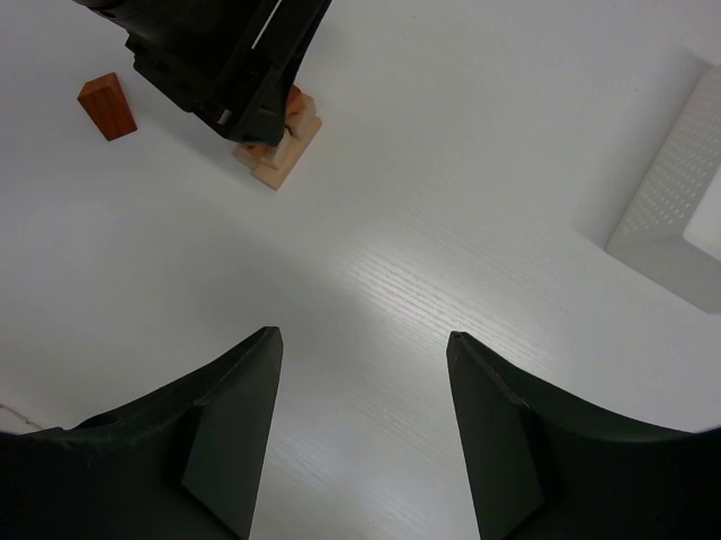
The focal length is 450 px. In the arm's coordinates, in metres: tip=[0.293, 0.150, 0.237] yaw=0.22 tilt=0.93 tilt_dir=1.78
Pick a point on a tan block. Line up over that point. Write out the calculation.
Tan block: at (272, 177)
Spot straight below the gripper: (359, 321)
Gap right in the picture ≈ -0.076 m
Gap up in the picture ≈ 0.128 m
Picture right, in the arm's axes = (cos(yaw), sin(yaw)) = (cos(0.22), sin(0.22)) = (0.976, 0.218)
Picture up, in the arm's axes = (-sin(yaw), cos(yaw)) = (-0.218, 0.976)
Move = gap right × picture right + gap up × picture up = -0.076 × (0.976, 0.218) + 0.128 × (-0.218, 0.976) = (-0.102, 0.108) m
New position = tip + move = (0.293, 0.150) + (-0.102, 0.108) = (0.191, 0.258) m
Length of the move = √((-0.102)² + 0.108²) = 0.149 m
Lined up before moving (within 0.02 m)? 0.149 ≥ 0.02, so no
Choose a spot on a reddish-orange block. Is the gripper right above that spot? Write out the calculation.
Reddish-orange block: at (101, 98)
Spot straight below the gripper: (359, 321)
Gap right in the picture ≈ -0.221 m
Gap up in the picture ≈ 0.194 m
Picture right, in the arm's axes = (cos(yaw), sin(yaw)) = (cos(0.22), sin(0.22)) = (0.976, 0.218)
Picture up, in the arm's axes = (-sin(yaw), cos(yaw)) = (-0.218, 0.976)
Move = gap right × picture right + gap up × picture up = -0.221 × (0.976, 0.218) + 0.194 × (-0.218, 0.976) = (-0.258, 0.141) m
New position = tip + move = (0.293, 0.150) + (-0.258, 0.141) = (0.035, 0.291) m
Length of the move = √((-0.258)² + 0.141²) = 0.294 m
Lined up (within 0.02 m)? 0.294 ≥ 0.02, so no
